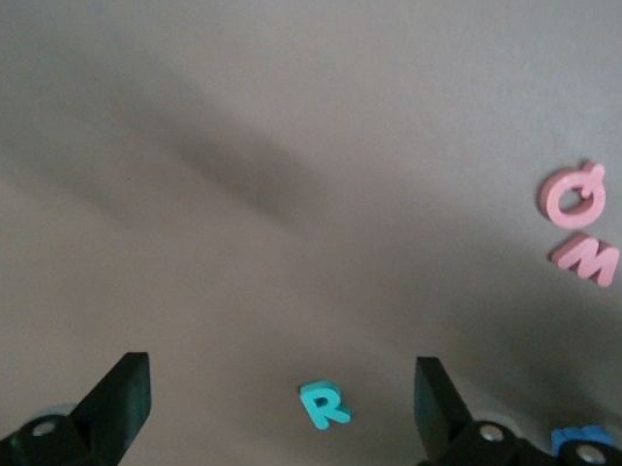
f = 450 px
- Tallying items from right to left across the image, does the teal letter at (320, 395) get tallied before the pink letter at (593, 256)?
= no
- Drawing a vertical line through the teal letter at (320, 395), how many of the pink letter at (593, 256) and the teal letter at (320, 395) lie strictly to its left in the picture: one or none?
= none
- Counting pixel rows from the top of the image, which of the teal letter at (320, 395) or the pink letter at (593, 256) has the higher row index?
= the teal letter
